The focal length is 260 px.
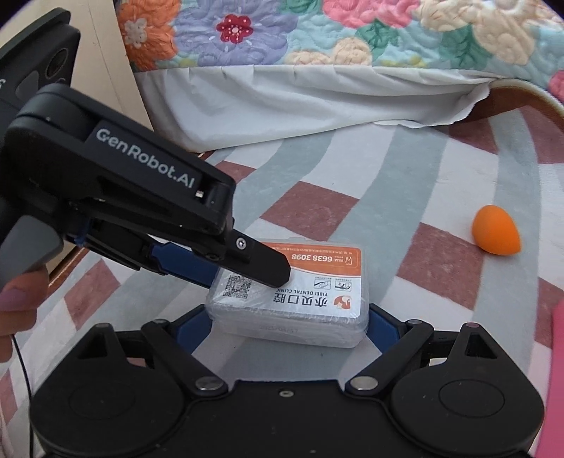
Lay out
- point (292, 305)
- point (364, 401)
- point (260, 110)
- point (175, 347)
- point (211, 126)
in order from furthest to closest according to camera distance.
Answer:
point (211, 126), point (260, 110), point (292, 305), point (175, 347), point (364, 401)

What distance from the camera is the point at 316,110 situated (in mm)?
289

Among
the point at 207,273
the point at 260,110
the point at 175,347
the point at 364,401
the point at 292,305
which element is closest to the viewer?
the point at 364,401

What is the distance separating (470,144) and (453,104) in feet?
0.167

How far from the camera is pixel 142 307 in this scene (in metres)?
0.192

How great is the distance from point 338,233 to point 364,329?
0.370ft

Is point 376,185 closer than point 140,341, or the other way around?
point 140,341

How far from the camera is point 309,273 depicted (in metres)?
0.127

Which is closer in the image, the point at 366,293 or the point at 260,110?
the point at 366,293

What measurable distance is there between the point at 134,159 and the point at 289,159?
265mm

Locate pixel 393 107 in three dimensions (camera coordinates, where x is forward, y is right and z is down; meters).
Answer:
(0.266, 0.130, -0.170)

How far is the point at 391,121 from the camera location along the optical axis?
0.272 m

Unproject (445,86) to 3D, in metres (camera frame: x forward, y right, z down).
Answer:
(0.208, 0.174, -0.177)

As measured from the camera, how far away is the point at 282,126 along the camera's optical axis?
31.3 centimetres

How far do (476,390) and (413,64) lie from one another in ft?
0.984

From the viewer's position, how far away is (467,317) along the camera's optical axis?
148 mm

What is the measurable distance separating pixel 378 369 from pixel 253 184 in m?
0.255

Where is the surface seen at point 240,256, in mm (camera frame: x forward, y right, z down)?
(109, -19, 4)

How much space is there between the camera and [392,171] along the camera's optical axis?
0.258 meters

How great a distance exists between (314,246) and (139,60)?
0.407 meters

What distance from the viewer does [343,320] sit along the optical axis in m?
0.115

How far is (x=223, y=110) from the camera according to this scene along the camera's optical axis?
32.1 centimetres

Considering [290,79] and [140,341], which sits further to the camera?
[290,79]
